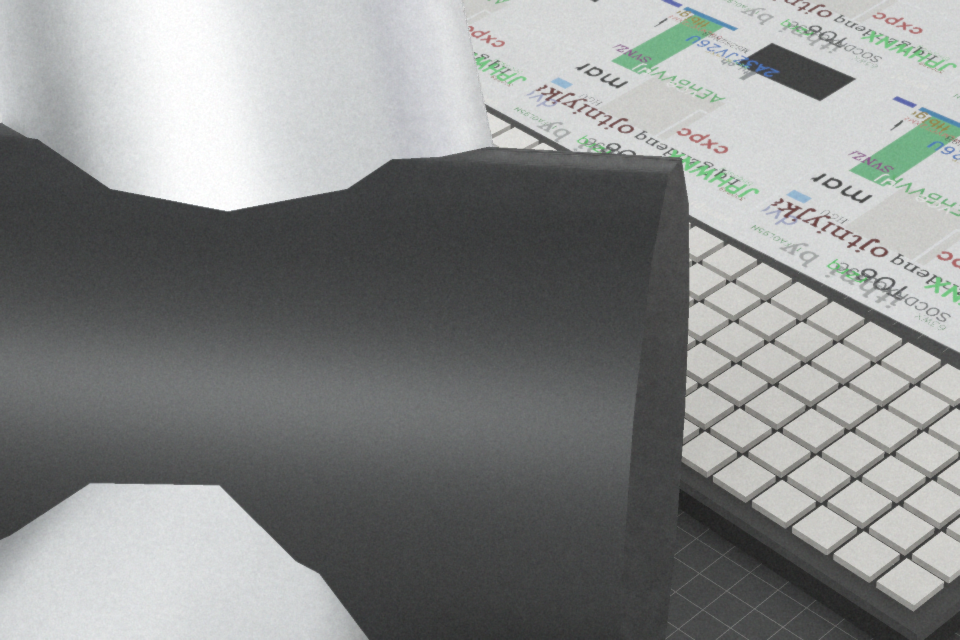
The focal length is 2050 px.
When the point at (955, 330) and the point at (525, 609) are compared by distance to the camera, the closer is the point at (525, 609).
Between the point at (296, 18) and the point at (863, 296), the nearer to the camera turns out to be the point at (296, 18).
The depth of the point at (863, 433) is 0.76 meters.
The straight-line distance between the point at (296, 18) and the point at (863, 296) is 1.93 meters.
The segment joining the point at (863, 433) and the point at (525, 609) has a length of 0.52 meters.
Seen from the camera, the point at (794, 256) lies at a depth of 2.23 meters.
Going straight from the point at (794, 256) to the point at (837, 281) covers 0.06 meters.
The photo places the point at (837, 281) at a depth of 2.19 meters.
